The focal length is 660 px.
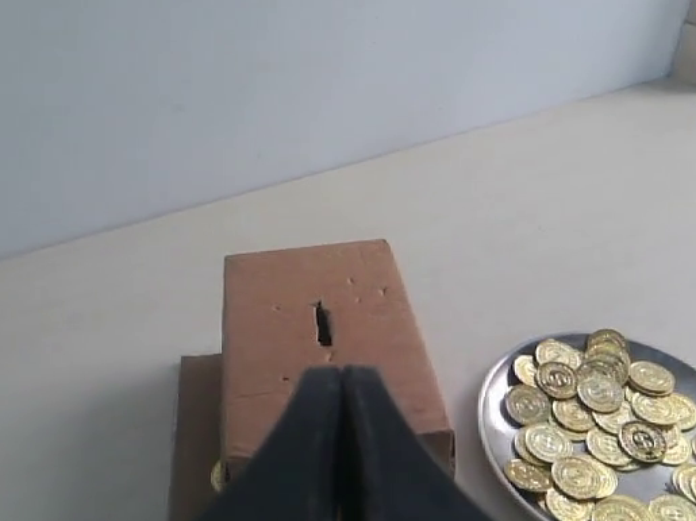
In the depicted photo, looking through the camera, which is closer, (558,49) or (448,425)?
(448,425)

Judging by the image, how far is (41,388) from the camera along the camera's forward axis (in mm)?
577

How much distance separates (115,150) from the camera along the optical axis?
2.303 ft

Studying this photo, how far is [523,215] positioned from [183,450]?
443 mm

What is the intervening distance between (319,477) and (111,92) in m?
0.66

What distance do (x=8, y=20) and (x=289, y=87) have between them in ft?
0.93

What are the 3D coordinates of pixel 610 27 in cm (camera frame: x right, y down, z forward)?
(35.7, -31.8, 90.7)

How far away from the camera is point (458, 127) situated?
2.940ft

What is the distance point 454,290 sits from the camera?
2.138 feet

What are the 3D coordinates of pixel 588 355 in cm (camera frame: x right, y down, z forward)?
(20.1, 7.9, 56.5)

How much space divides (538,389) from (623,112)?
54.6 centimetres

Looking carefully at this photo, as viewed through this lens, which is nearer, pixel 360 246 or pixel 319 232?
pixel 360 246

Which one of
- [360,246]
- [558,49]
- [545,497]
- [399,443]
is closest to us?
[399,443]

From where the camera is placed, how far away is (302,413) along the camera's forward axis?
0.10 metres

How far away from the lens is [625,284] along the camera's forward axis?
0.65 metres

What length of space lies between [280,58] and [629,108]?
1.698 ft

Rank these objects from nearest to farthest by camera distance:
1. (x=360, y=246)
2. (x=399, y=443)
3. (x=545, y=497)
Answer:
(x=399, y=443)
(x=545, y=497)
(x=360, y=246)

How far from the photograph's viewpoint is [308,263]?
1.705ft

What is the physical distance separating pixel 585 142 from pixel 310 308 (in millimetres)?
548

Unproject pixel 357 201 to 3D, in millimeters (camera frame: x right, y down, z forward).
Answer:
(11, -70, 782)

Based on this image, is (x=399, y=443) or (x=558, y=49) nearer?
(x=399, y=443)

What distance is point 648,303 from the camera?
2.066ft

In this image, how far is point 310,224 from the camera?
2.459ft
